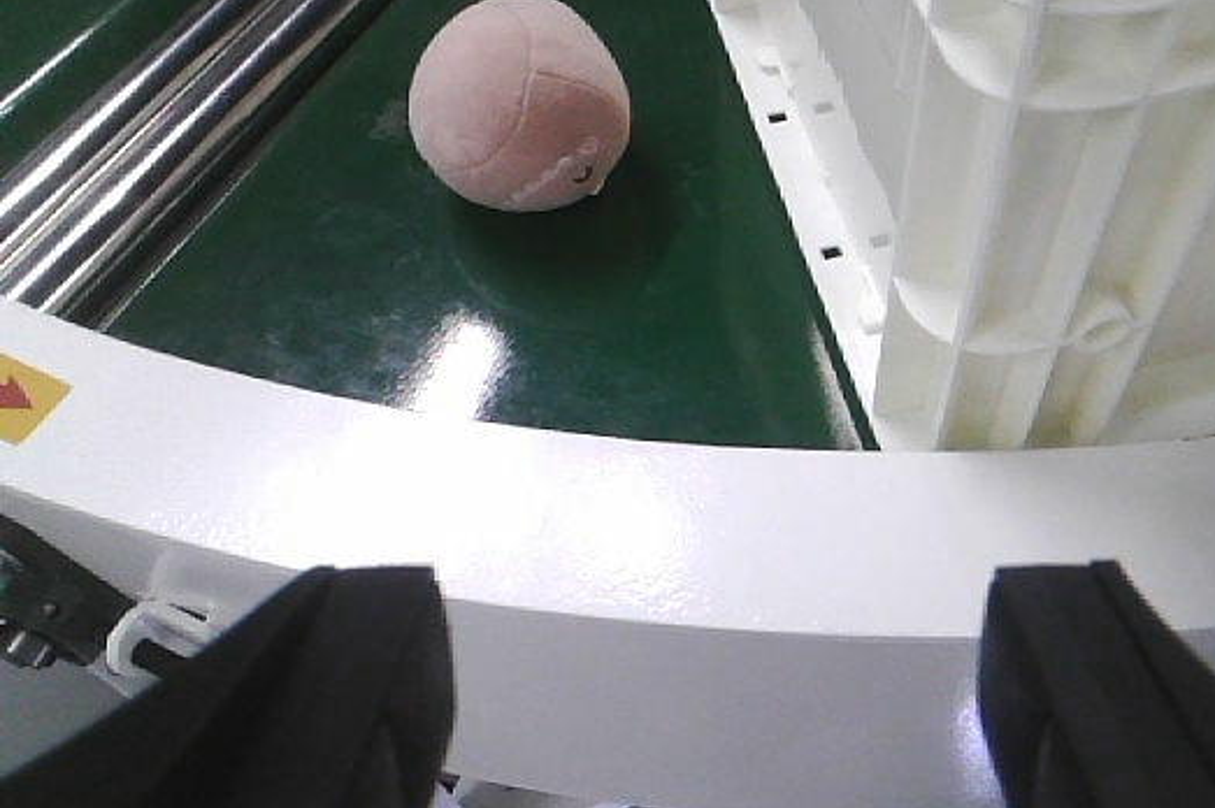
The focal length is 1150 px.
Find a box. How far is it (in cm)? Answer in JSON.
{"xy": [1123, 121], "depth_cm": 25.5}
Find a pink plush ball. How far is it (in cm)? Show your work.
Position in the image: (519, 101)
Opposite edges: (410, 102), (628, 102)
Size in pixels = 628 - 410 = 218 px
Real size ≈ 8.2 cm
Depth = focal length * real size / size in pixels = 1150 * 8.2 / 218 = 43.3 cm
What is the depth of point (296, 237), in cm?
47.1
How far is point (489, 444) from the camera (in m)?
0.356
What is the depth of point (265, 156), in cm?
50.3
